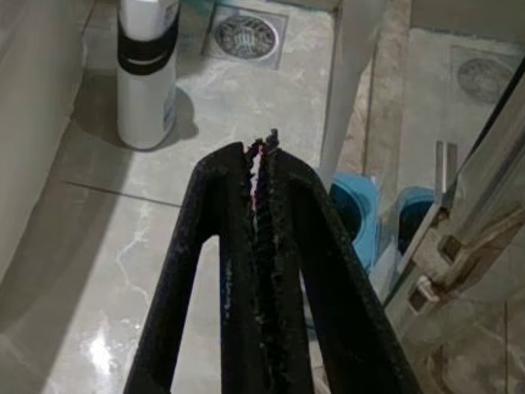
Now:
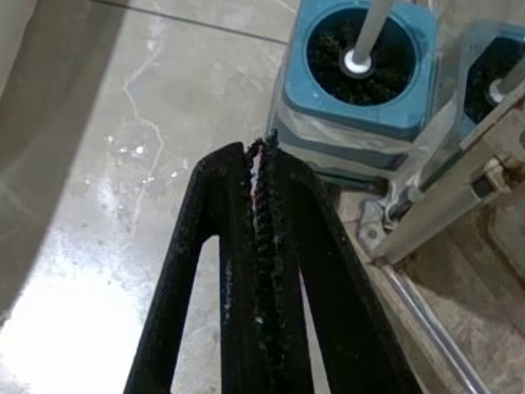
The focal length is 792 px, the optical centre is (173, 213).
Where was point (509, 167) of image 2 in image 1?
[436, 281]
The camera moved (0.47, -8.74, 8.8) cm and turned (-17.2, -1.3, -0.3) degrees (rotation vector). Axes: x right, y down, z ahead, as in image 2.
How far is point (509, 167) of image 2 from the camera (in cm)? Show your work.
In image 1: (436, 281)
Lens distortion: small
Without the rotation = (436, 281) rotated by (17.2, 1.3, 0.3) degrees = (462, 41)
Shift in y = 41 − 167 = -126 px
Pixels from centre = 41 − 213 = -172 px
Depth = (focal length × move down − pixels from centre × move ahead) / shift = (792 × (-8.74) − (-172) × 8.8) / (-126) = (-6922.08 − (-1513.6)) / (-126) = -5408.48 / (-126) = 42.9 cm
